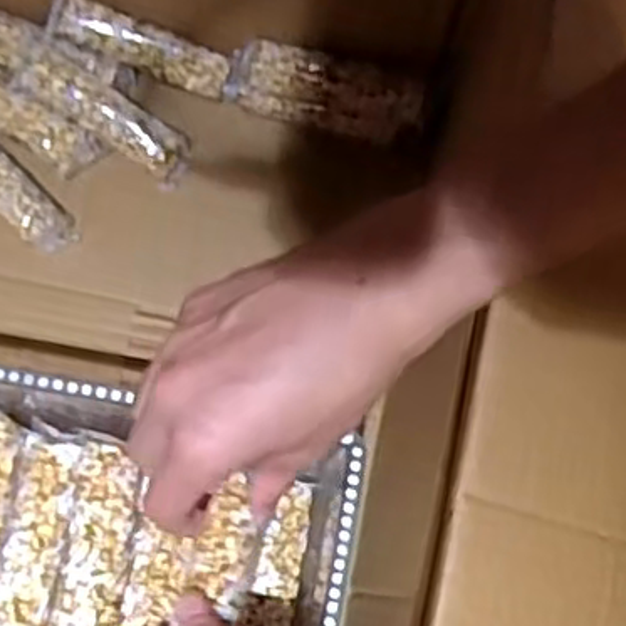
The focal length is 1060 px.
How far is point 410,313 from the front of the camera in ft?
1.202

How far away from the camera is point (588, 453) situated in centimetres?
42.1

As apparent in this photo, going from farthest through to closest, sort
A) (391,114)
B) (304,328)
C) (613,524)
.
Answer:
(391,114)
(613,524)
(304,328)

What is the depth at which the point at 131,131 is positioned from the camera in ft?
2.104

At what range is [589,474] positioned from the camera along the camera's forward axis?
0.421 meters

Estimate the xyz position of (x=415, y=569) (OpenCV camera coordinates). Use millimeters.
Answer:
(48, 121, 489)

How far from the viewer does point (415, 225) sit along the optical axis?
369mm

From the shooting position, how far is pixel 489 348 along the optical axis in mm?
403

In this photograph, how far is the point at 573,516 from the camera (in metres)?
0.411

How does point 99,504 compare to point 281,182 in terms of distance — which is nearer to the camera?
point 99,504

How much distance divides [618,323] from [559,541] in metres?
0.092

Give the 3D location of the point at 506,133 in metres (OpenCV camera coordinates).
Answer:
(0.066, -0.060, 0.366)

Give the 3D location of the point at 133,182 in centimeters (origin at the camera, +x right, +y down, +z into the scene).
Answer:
(-11.0, -7.9, 65.7)

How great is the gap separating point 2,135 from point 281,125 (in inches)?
6.73

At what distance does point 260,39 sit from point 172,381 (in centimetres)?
30.1

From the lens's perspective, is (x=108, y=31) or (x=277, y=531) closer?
(x=277, y=531)

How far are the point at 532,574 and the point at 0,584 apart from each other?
0.815ft

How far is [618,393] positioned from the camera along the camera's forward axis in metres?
0.435

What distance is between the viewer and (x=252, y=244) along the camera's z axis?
2.108ft

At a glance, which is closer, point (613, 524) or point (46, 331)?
point (613, 524)

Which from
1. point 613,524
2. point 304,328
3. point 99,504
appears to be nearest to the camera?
point 304,328

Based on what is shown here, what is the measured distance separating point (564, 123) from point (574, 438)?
0.126 meters

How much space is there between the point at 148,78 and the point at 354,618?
350 millimetres
